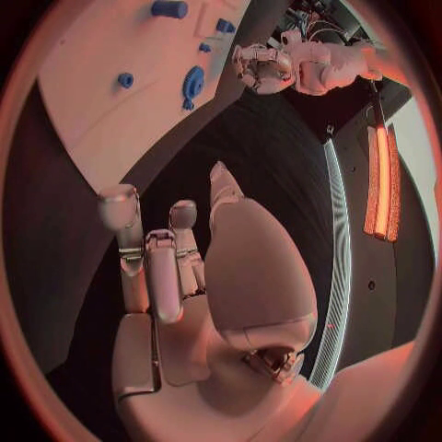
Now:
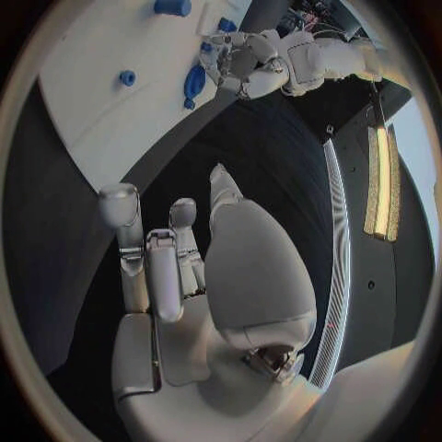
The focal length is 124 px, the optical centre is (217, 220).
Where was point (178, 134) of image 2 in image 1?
[177, 135]
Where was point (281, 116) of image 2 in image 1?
[281, 116]
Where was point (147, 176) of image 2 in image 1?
[147, 176]
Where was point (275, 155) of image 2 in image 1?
[275, 155]
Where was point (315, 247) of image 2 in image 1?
[315, 247]
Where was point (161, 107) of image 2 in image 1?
[161, 107]
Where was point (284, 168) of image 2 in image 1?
[285, 168]
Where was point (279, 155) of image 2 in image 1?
[279, 155]
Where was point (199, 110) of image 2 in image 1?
[199, 110]
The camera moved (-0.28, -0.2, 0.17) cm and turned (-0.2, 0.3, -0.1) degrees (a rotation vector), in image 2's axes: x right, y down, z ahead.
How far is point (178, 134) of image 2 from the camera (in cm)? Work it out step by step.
Match in image 1: (177, 135)
Lens distortion: too large to triangulate
Depth ≈ 31.2 cm
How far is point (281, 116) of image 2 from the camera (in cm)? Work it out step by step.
Match in image 1: (281, 116)
Lens distortion: too large to triangulate
Depth ≈ 134.5 cm
